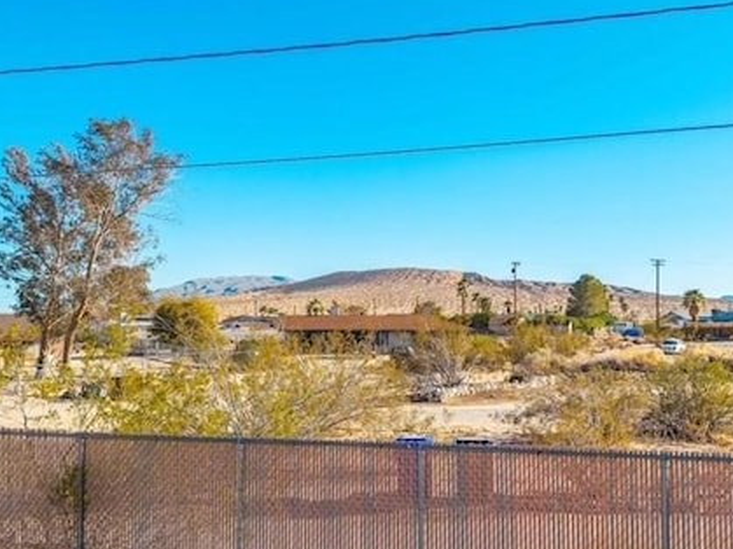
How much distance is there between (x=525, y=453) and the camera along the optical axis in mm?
7902

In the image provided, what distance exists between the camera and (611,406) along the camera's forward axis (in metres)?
22.1

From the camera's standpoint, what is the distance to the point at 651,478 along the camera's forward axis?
7522 millimetres

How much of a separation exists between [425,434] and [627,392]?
592 centimetres

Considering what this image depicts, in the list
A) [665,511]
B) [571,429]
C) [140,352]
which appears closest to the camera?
[665,511]

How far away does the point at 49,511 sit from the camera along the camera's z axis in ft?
31.1

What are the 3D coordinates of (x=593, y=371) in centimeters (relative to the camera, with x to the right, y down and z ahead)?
(608, 260, 2612)

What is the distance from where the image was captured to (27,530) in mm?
9536

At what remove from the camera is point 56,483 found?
9472 mm

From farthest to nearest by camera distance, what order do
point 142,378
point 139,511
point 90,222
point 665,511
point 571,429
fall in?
point 90,222
point 571,429
point 142,378
point 139,511
point 665,511

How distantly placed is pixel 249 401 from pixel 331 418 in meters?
2.56

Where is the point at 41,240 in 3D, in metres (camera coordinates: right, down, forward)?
(-15.67, -1.63, 47.48)

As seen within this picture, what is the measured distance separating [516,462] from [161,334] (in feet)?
99.1

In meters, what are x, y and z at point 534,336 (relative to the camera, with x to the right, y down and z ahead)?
(9.27, 3.43, 53.96)

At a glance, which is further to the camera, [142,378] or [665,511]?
[142,378]

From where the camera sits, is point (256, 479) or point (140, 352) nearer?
point (256, 479)

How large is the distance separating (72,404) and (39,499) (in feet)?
17.4

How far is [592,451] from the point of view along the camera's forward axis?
7.68 m

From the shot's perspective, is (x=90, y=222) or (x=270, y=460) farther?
(x=90, y=222)

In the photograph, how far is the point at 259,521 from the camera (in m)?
8.57

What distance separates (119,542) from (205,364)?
8773 millimetres

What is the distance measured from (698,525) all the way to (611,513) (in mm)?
650

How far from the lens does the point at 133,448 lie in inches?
362
